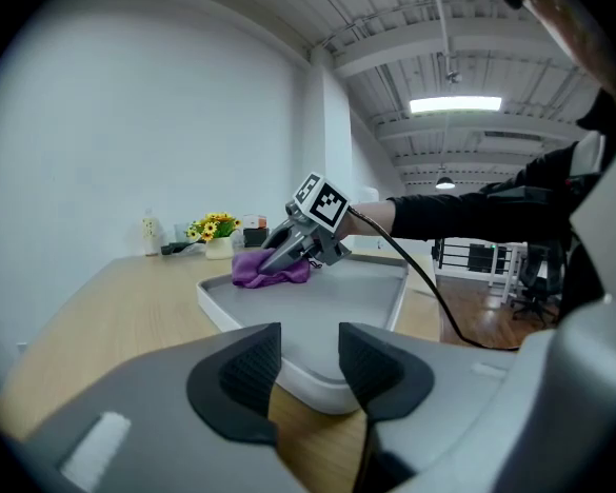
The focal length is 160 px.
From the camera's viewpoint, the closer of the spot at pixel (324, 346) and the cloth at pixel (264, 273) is the spot at pixel (324, 346).
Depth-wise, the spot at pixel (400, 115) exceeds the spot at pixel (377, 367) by 90.1 inches.
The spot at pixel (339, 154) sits 52.5 inches from the camera.
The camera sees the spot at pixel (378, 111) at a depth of 92.0 inches.
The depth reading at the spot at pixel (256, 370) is 3.1 inches.
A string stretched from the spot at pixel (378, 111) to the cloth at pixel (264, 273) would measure 143.2 inches.
